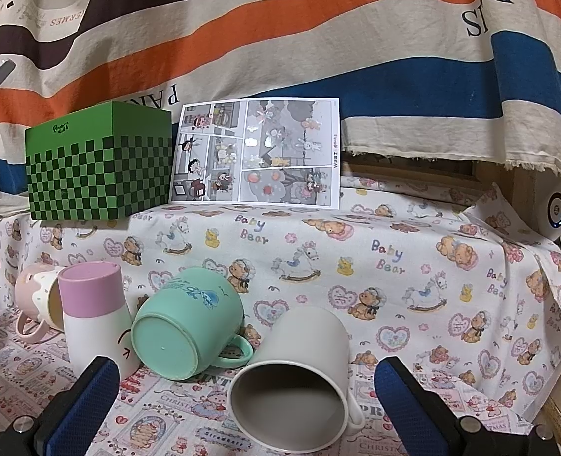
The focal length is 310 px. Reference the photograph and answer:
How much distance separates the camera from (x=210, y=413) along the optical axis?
0.701ft

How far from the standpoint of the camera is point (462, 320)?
26.8 cm

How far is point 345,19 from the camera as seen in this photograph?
12.23 inches

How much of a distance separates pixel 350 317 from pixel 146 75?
430mm

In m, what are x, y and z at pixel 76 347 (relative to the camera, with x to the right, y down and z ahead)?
(-0.186, 0.105, 0.219)

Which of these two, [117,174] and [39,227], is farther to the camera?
[39,227]

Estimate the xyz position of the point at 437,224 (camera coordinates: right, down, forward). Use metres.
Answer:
(0.182, -0.010, 0.323)

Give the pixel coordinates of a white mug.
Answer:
[295, 383]

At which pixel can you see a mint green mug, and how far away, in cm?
(189,323), 23.4 cm

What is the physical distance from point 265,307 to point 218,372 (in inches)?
3.27

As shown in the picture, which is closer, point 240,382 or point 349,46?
point 240,382

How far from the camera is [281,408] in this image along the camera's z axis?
8.72 inches

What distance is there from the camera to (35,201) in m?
0.32

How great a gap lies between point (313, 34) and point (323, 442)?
0.46 meters

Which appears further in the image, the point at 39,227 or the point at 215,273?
the point at 39,227

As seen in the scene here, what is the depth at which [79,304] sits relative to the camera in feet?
0.71

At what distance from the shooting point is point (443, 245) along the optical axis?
262 mm

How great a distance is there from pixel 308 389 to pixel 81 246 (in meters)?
0.32

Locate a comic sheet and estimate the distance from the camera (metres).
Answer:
(258, 154), 0.395 metres

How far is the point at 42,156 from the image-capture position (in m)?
0.30
